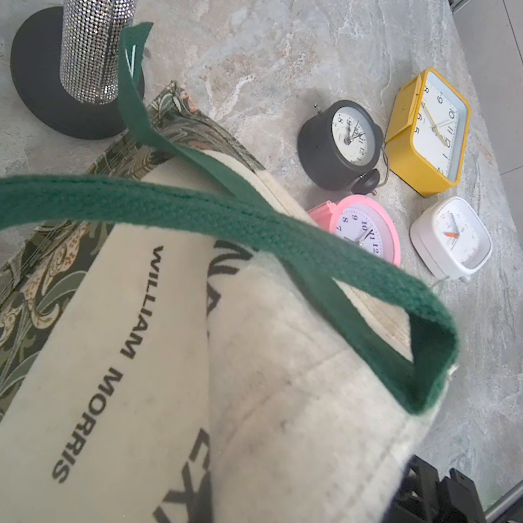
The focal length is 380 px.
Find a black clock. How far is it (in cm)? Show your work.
Pixel: (339, 144)
Endpoints: (297, 140), (381, 150)
Apparent span = √((381 - 297)² + (150 - 140)²) = 85 px
Actual span ≈ 10.0 cm
Depth = focal length × actual span / apparent span = 380 × 10.0 / 85 = 44.7 cm
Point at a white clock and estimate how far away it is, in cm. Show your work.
Pixel: (450, 238)
Endpoints: (430, 208), (473, 273)
Apparent span = √((473 - 430)² + (273 - 208)²) = 78 px
Actual span ≈ 10.1 cm
Depth = focal length × actual span / apparent span = 380 × 10.1 / 78 = 49.2 cm
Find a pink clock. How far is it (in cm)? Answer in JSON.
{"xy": [354, 219], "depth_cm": 44.0}
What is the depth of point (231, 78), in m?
0.421
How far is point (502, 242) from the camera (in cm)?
60.6
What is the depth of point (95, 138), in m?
0.340
